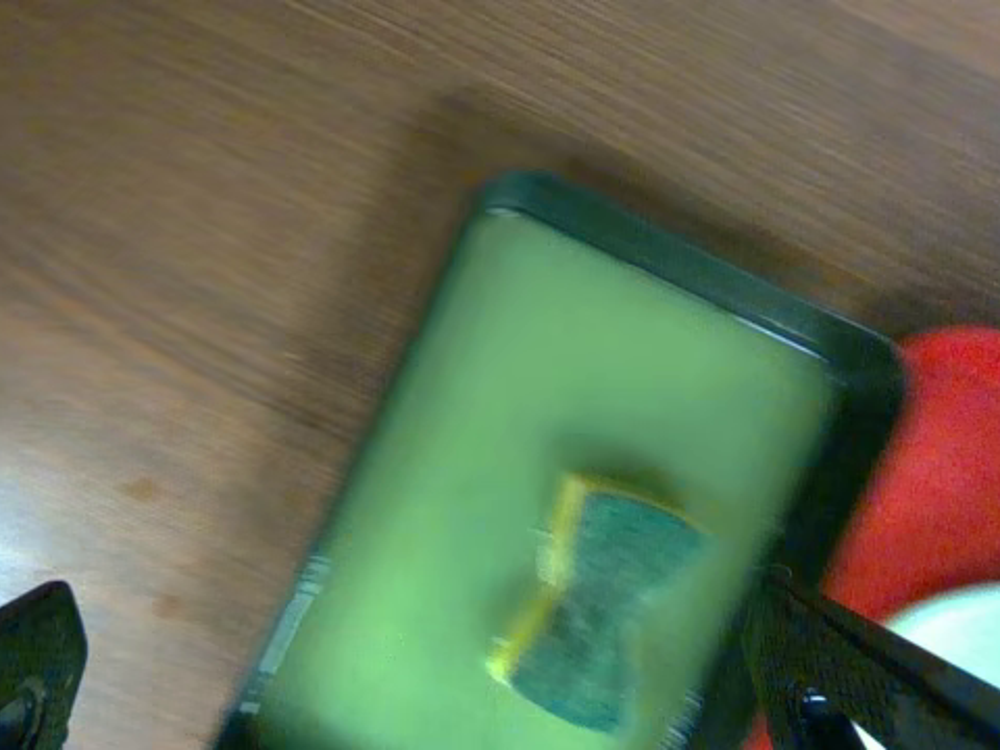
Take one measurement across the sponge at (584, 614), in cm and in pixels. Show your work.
Actual size ≈ 9.2 cm
Endpoints: (541, 707), (640, 496)
Size in the image = √((640 - 541)² + (707 - 496)²) = 233 px
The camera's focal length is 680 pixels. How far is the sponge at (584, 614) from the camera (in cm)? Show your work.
Depth = focal length × actual size / size in the image = 680 × 9.2 / 233 = 26.8 cm
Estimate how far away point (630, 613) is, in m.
0.290
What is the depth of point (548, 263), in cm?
29.1
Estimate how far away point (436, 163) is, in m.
0.295
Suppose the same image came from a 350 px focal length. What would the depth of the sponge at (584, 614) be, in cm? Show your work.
Depth = focal length × actual size / size in the image = 350 × 9.2 / 233 = 13.8 cm
